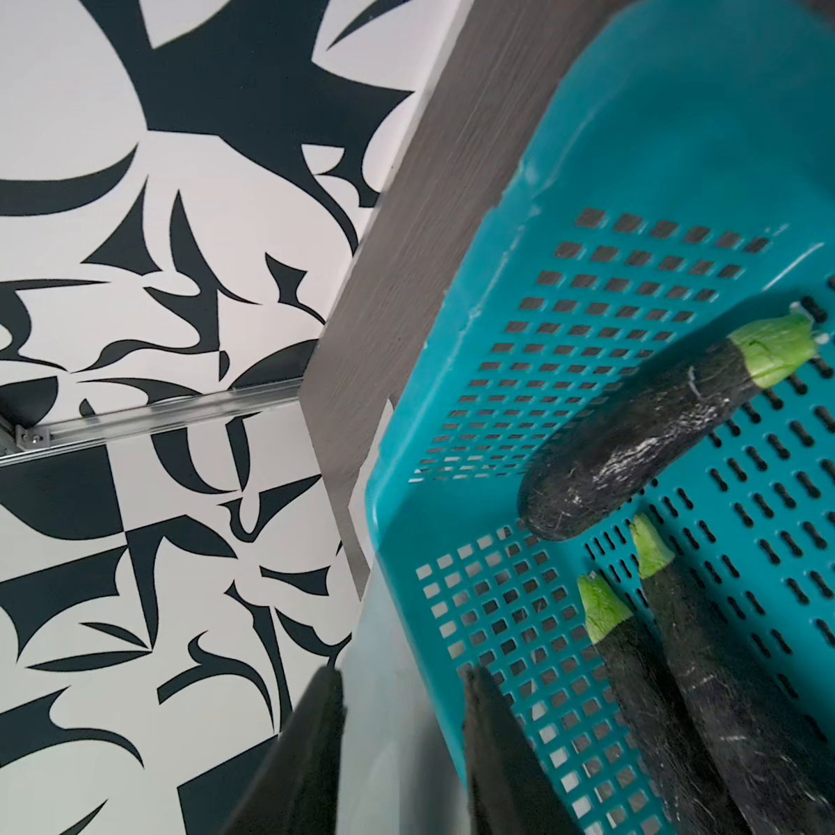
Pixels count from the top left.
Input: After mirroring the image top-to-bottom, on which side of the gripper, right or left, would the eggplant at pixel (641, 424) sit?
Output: right
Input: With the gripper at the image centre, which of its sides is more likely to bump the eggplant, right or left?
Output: right
